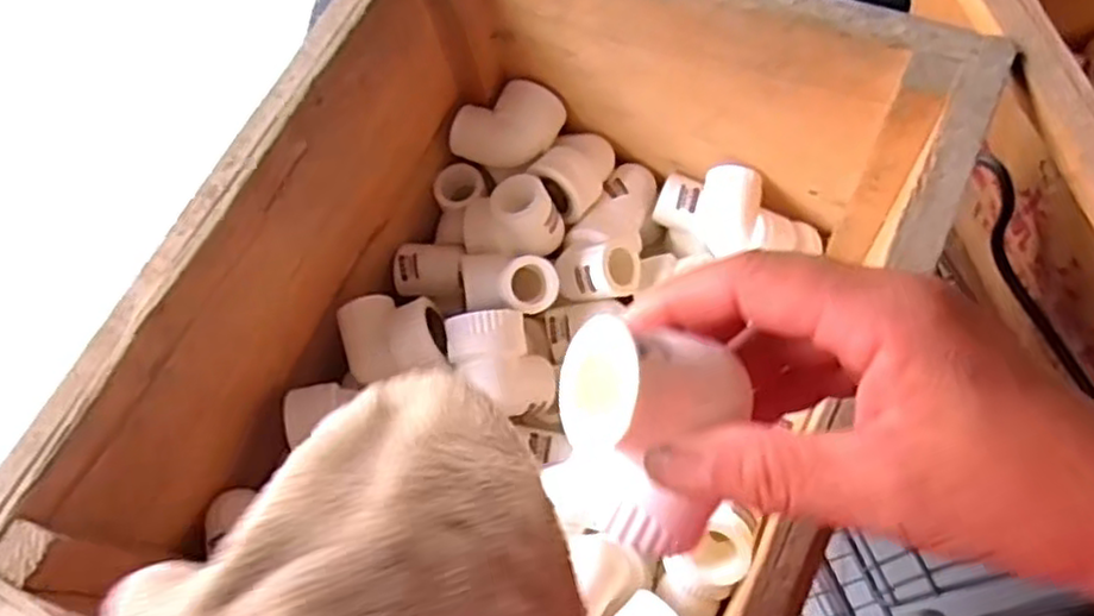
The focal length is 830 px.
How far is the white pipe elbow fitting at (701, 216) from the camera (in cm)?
51.7
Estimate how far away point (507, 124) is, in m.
0.524
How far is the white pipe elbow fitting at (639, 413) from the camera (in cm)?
23.8
